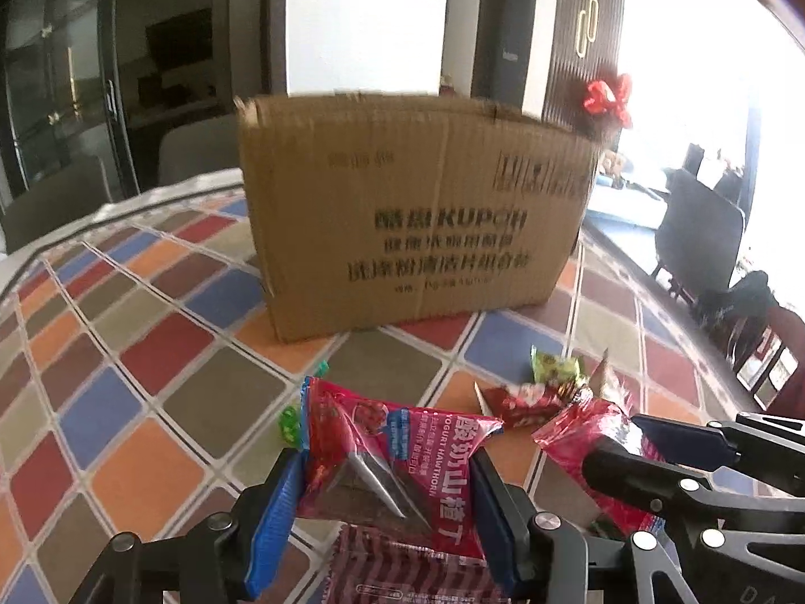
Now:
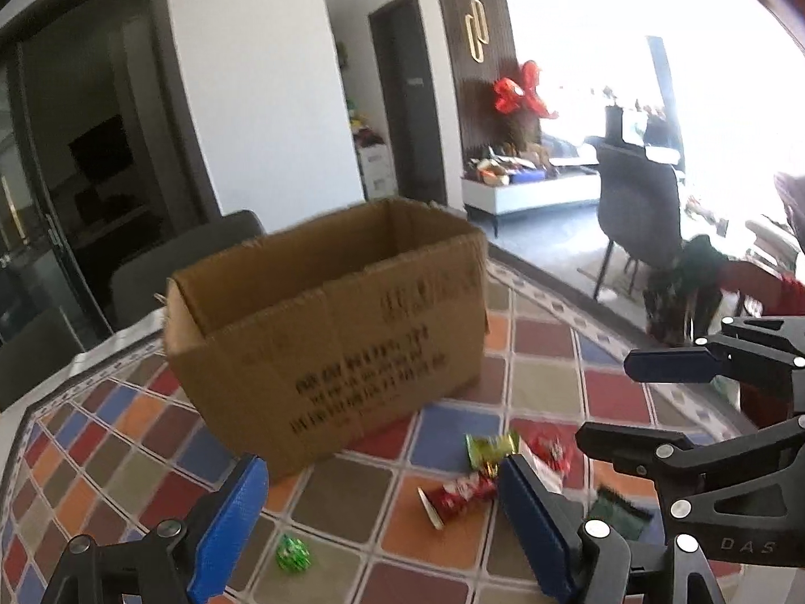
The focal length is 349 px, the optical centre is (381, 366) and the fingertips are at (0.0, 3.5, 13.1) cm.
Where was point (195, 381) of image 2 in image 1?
[265, 169]
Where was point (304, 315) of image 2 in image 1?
[419, 135]
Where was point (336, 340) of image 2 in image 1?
[439, 181]
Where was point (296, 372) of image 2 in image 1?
[383, 199]
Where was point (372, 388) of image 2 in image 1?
[450, 260]
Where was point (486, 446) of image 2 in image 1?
[550, 363]
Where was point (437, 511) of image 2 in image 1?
[493, 411]
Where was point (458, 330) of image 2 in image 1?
[551, 234]
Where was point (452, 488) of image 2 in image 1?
[515, 391]
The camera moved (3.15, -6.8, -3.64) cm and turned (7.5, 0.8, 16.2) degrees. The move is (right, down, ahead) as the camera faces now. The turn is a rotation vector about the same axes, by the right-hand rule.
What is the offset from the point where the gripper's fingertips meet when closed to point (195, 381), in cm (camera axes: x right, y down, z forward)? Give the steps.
Same point in image 1: (265, 169)
Lens distortion: too large to triangulate
Depth by eye ≈ 18.5 cm
Right of the camera ≈ -11.0 cm
Down from the camera ≈ 0.9 cm
From the fingertips = (right, down, depth) - fingertips = (-11.0, 0.9, 18.5) - (0.0, 3.5, 13.1) = (-11.0, -2.6, 5.4) cm
Between the fingers? no
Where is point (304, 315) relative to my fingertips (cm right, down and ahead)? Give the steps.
Same point in image 1: (419, 135)
Lens distortion: too large to triangulate
Depth by eye ≈ 19.7 cm
Right of the camera ≈ -4.5 cm
Down from the camera ≈ -2.9 cm
From the fingertips = (right, down, depth) - fingertips = (-4.5, -2.9, 19.7) - (0.0, 3.5, 13.1) = (-4.5, -6.4, 6.6) cm
Between the fingers? no
